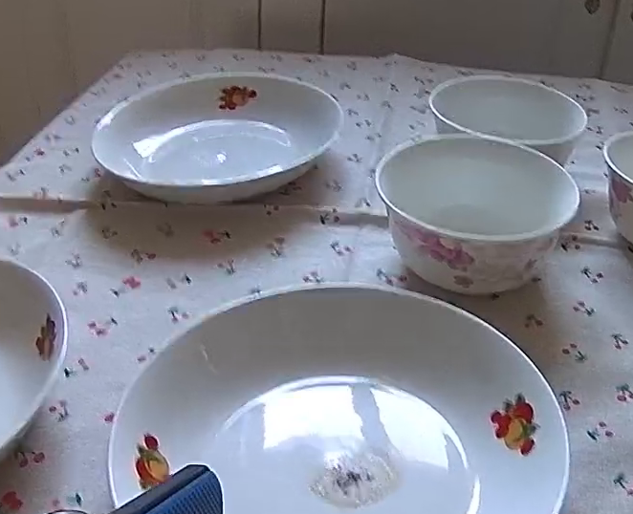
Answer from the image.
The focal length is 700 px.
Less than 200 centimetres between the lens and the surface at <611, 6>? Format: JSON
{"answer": true}
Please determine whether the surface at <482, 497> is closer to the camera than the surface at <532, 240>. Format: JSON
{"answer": true}
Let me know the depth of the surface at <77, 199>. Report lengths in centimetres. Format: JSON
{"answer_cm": 46.9}
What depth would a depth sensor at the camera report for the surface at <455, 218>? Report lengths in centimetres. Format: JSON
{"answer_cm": 42.2}
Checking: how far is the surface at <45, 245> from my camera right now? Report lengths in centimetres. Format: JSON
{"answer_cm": 43.8}
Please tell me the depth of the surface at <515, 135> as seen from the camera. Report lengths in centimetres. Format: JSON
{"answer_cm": 51.2}
